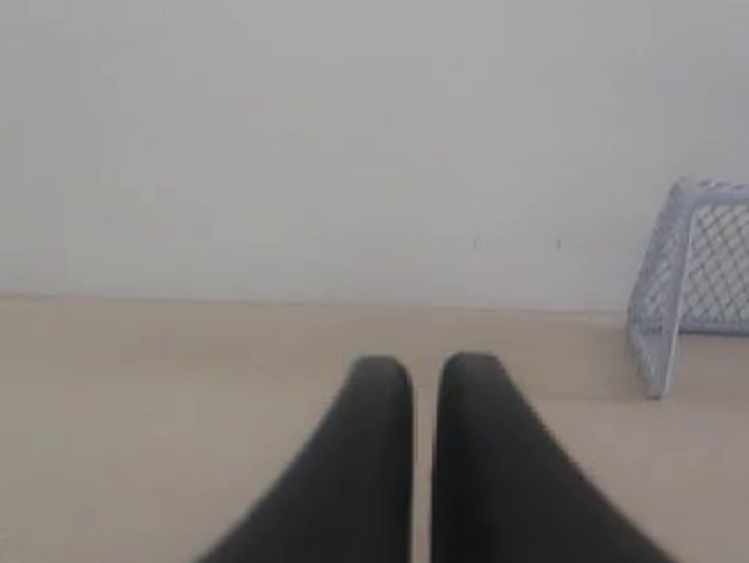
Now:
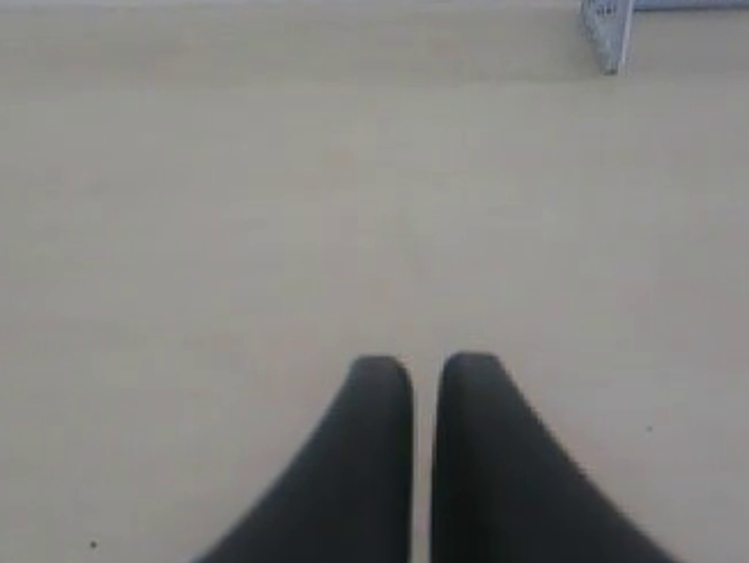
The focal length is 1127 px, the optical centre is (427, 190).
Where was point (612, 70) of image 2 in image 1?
[656, 395]
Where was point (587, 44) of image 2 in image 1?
[631, 366]
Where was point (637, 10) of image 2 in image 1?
[682, 331]
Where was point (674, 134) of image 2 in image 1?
[717, 468]
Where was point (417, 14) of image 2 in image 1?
[470, 324]
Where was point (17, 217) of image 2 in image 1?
[79, 516]
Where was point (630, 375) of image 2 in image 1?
out of view
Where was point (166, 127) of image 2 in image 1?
[227, 428]
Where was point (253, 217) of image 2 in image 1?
hidden
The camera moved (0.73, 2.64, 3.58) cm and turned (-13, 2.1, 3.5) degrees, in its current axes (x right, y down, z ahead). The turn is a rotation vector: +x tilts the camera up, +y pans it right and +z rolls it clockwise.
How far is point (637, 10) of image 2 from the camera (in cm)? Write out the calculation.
In image 1: (682, 331)
Lens distortion: small
With the camera's turn undone = (682, 331) rotated by (13, -2.1, -3.5) degrees = (639, 60)
Disparity in y = 60 - 10 = 50 px
Pixels from centre = 60 - 190 = -130 px
Depth = (focal length × move down - pixels from centre × move ahead) / disparity = (1127 × 2.64 - (-130) × 3.58) / 50 = (2975.28 - (-465.4)) / 50 = 3440.68 / 50 = 68.8 cm
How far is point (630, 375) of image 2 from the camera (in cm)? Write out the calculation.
In image 1: out of view, so can't triangulate
Depth ≈ 40.7 cm
